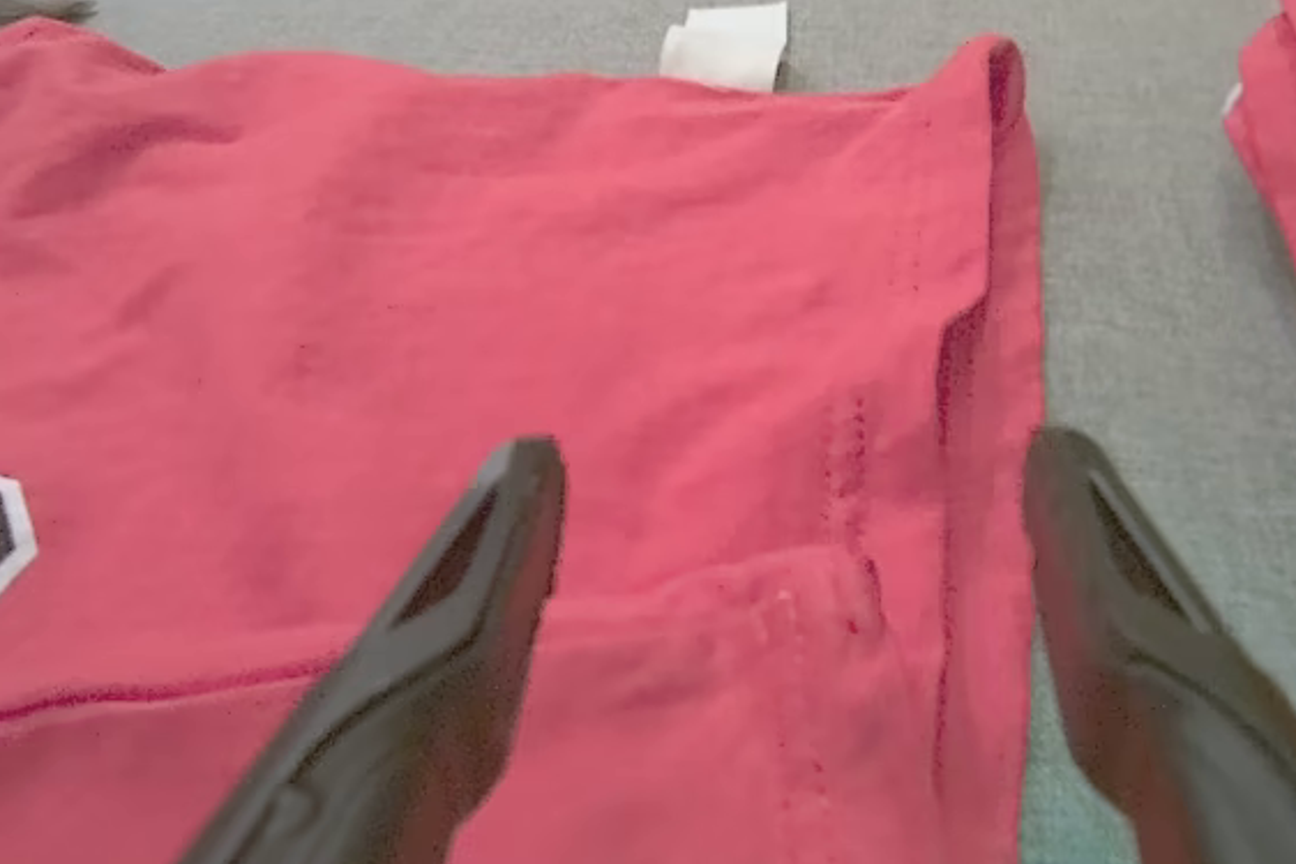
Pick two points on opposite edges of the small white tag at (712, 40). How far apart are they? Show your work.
Actual span ≈ 2.9 cm
Edges: (666, 35), (787, 49)
Span in the image = √((787 - 666)² + (49 - 35)²) = 122 px
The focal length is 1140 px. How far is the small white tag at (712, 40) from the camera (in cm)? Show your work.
Distance = focal length × actual span / span in the image = 1140 × 2.9 / 122 = 27.1 cm
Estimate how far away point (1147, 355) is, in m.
0.187
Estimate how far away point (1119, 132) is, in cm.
23.3
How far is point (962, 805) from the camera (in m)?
0.134
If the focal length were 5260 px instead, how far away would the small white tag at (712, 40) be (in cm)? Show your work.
Distance = focal length × actual span / span in the image = 5260 × 2.9 / 122 = 125.0 cm
